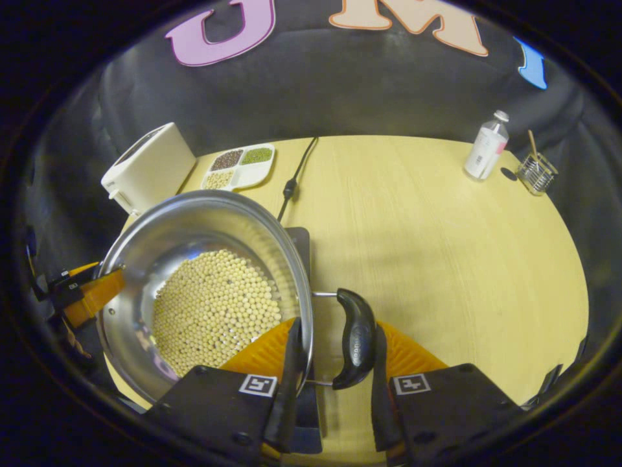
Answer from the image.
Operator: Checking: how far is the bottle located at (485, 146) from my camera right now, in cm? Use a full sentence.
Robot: The distance between the lens and the bottle located at (485, 146) is 26.3 cm.
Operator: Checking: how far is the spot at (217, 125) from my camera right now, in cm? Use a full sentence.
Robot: The distance between the lens and the spot at (217, 125) is 41.4 cm.
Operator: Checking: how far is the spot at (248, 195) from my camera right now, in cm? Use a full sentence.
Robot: The distance between the lens and the spot at (248, 195) is 37.2 cm.
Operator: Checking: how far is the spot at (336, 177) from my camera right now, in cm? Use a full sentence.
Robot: The distance between the lens and the spot at (336, 177) is 37.7 cm.
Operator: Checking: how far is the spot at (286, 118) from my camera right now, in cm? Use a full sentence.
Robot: The distance between the lens and the spot at (286, 118) is 41.8 cm.
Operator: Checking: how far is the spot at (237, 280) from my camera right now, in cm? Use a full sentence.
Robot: The distance between the lens and the spot at (237, 280) is 21.7 cm.
